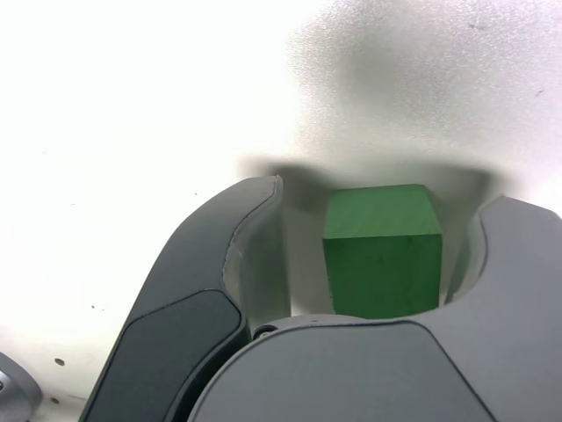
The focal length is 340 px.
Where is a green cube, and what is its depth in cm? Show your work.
Pixel: (382, 254)
Edge pixels: (325, 256), (442, 248)
Span in pixels = √((442 - 325)² + (256 - 248)²) = 117 px
True span ≈ 3.9 cm
Depth = focal length × true span / span in pixels = 340 × 3.9 / 117 = 11.3 cm
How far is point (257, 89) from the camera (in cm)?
13.8
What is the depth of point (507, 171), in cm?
13.5
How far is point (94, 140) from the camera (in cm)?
16.4
